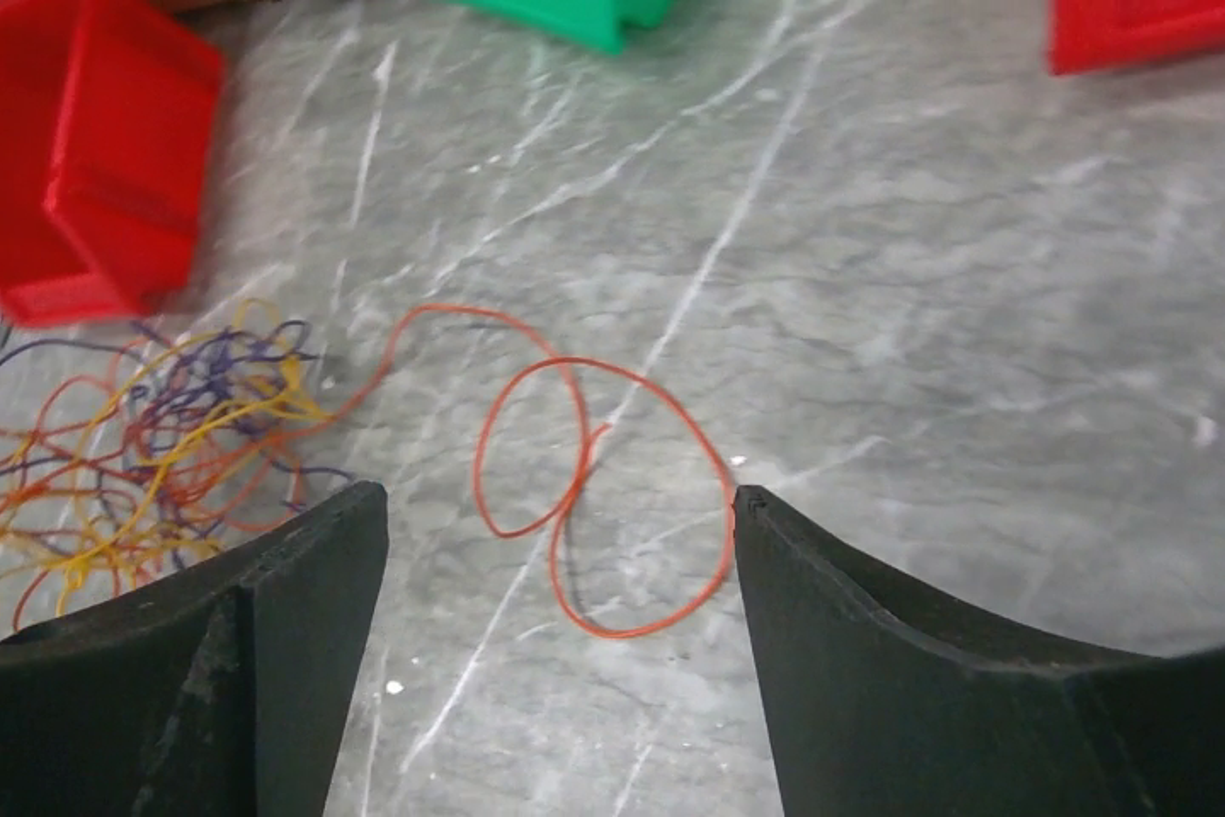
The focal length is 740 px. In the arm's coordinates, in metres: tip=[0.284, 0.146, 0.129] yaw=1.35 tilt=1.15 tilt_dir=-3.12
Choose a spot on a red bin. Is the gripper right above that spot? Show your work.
Red bin: at (68, 213)
Where the gripper would land: (733, 526)
Gap right in the picture ~ -0.296 m
Gap up in the picture ~ 0.152 m
Picture right, in the arm's axes = (cos(yaw), sin(yaw)) = (cos(1.35), sin(1.35)) = (0.219, 0.976)
Picture up, in the arm's axes = (-sin(yaw), cos(yaw)) = (-0.976, 0.219)
Move = gap right * picture right + gap up * picture up = -0.296 * (0.219, 0.976) + 0.152 * (-0.976, 0.219) = (-0.213, -0.256) m
Goal = tip + move = (0.284, 0.146) + (-0.213, -0.256) = (0.071, -0.110) m
Distance to move = sqrt((-0.213)**2 + (-0.256)**2) = 0.333 m
Lined up (within 0.02 m)? 0.333 >= 0.02, so no
